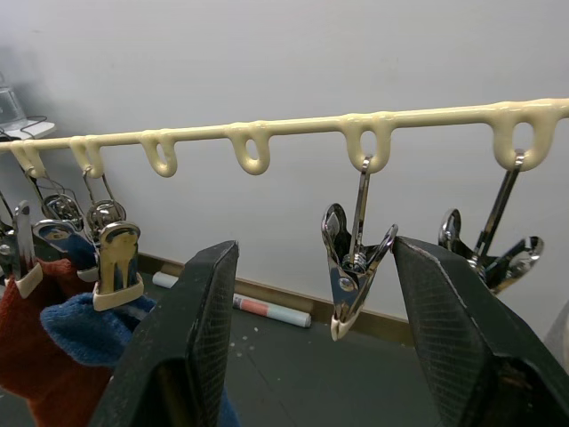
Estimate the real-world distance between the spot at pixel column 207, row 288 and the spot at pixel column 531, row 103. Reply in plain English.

I get 3.9 inches.

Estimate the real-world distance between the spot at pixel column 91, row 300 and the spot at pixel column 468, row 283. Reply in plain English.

I get 6.5 inches.

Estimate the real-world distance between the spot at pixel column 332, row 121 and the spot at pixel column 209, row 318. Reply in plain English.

I get 2.9 inches.

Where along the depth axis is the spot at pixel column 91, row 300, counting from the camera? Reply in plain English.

Looks like 6.6 inches.

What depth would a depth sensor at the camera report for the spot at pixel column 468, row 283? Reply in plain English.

Looks like 2.9 inches.

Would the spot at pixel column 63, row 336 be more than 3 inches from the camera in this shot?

Yes

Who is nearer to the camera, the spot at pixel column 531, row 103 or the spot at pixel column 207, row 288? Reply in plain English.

The nearer one is the spot at pixel column 207, row 288.

